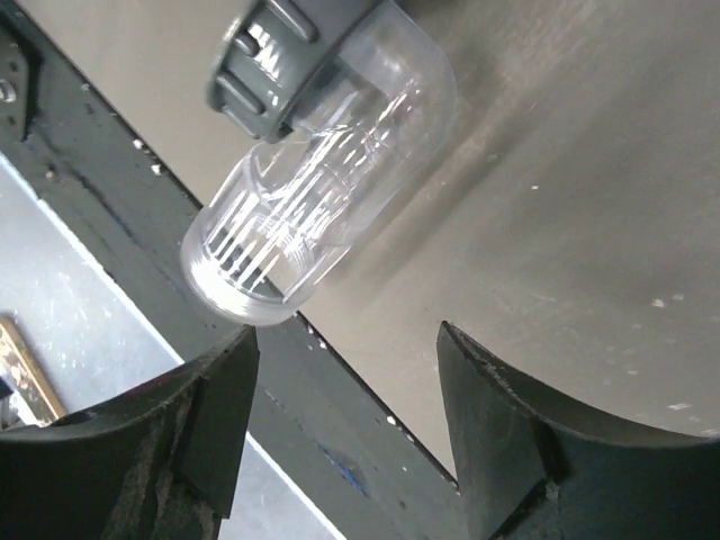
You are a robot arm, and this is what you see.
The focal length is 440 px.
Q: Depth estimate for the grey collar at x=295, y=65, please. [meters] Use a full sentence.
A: Relative to the camera, the grey collar at x=295, y=65 sits at a depth of 0.105 m.
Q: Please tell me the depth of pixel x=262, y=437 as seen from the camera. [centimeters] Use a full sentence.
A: Relative to the camera, pixel x=262, y=437 sits at a depth of 29.7 cm.
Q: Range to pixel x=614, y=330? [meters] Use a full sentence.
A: The depth of pixel x=614, y=330 is 0.154 m.
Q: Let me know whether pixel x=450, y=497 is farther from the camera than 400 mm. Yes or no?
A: No
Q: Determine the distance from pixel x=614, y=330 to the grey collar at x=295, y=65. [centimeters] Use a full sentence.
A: From pixel x=614, y=330 to the grey collar at x=295, y=65 it is 13.5 cm.
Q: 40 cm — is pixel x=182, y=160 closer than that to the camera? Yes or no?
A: Yes
